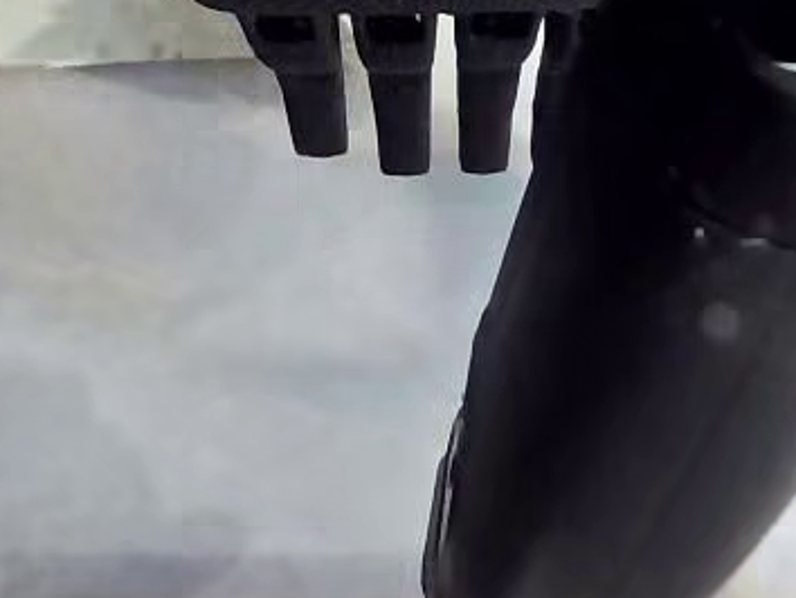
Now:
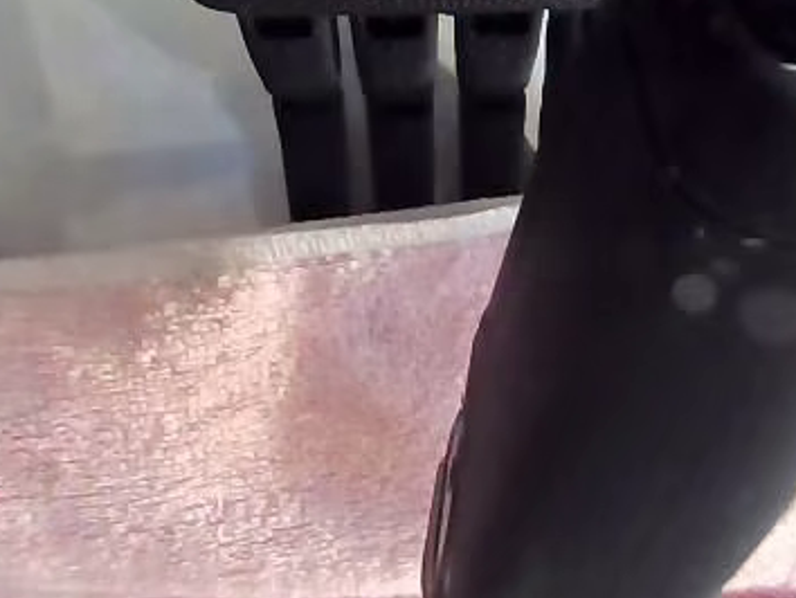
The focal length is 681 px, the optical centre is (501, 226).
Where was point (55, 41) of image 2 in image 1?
hidden
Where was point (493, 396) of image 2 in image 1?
on the gripper
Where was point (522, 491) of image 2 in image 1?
on the gripper
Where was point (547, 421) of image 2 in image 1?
on the gripper
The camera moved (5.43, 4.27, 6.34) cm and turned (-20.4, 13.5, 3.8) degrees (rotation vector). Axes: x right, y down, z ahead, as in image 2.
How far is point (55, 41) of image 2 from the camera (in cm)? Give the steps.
Match in image 1: hidden, so can't triangulate
Depth by eye ≈ 17.7 cm
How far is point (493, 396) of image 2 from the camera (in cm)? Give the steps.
Match in image 1: it moves with the camera, so can't triangulate
Depth by eye ≈ 7.2 cm
